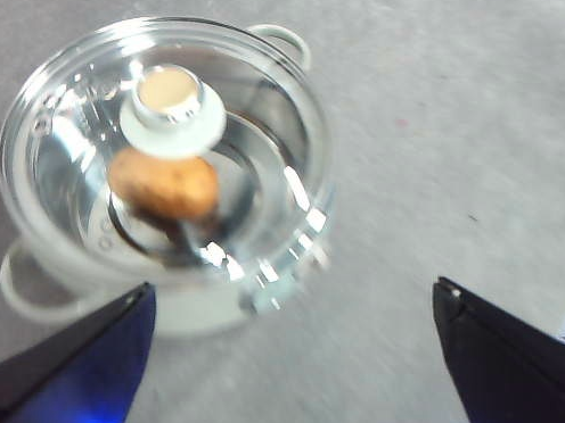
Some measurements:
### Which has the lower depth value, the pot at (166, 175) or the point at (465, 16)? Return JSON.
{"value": "pot at (166, 175)"}

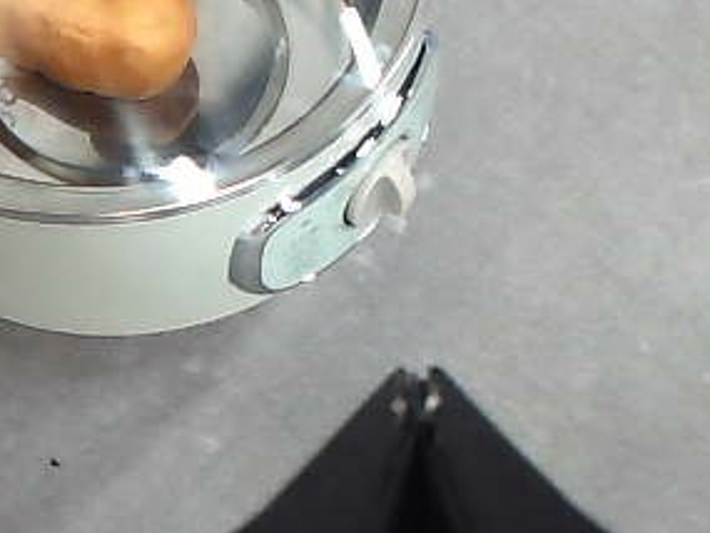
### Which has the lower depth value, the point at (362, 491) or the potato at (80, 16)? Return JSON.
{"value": "point at (362, 491)"}

